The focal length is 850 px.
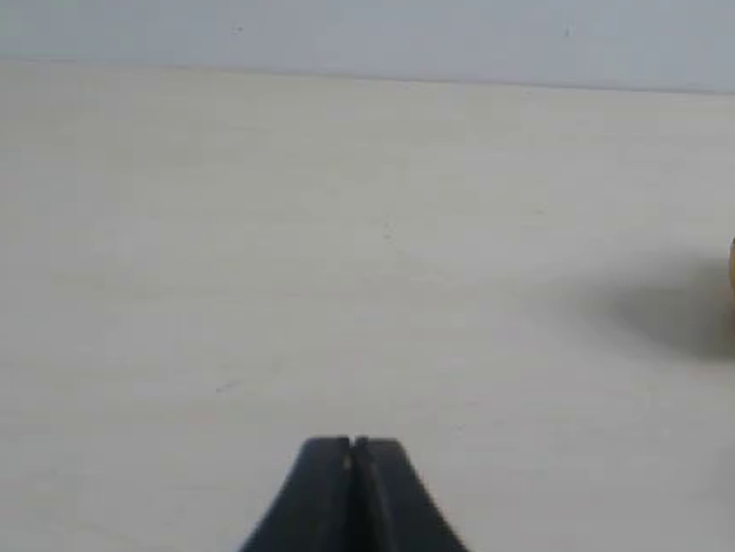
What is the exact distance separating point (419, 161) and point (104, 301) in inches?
9.22

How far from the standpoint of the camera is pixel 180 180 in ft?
1.669

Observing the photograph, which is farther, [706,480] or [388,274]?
[388,274]

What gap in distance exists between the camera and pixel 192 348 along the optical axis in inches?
15.29

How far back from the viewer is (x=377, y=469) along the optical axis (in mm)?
104

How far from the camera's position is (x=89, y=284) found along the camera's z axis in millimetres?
419

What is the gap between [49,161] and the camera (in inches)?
20.24

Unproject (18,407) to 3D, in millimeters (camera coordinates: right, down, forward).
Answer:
(-144, 54, 349)

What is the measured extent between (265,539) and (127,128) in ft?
1.670

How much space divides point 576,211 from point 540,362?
0.149 meters

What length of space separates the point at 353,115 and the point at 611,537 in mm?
367

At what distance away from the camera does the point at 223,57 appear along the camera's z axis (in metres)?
0.644

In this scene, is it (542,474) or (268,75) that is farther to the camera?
(268,75)

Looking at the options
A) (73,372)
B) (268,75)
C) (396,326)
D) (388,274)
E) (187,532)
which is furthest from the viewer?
(268,75)

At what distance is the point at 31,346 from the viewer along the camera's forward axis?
0.380 metres

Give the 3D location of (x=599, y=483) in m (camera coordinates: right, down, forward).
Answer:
(0.093, 0.083, 0.345)

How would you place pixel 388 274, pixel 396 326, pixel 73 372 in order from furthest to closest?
pixel 388 274, pixel 396 326, pixel 73 372

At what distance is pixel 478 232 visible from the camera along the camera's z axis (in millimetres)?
492

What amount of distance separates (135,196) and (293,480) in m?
0.415

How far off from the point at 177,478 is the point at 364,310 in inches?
5.25

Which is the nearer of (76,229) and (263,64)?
(76,229)

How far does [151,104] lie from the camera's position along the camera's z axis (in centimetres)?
59.0

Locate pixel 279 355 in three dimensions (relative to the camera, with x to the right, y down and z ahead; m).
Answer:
(-0.041, 0.037, 0.389)
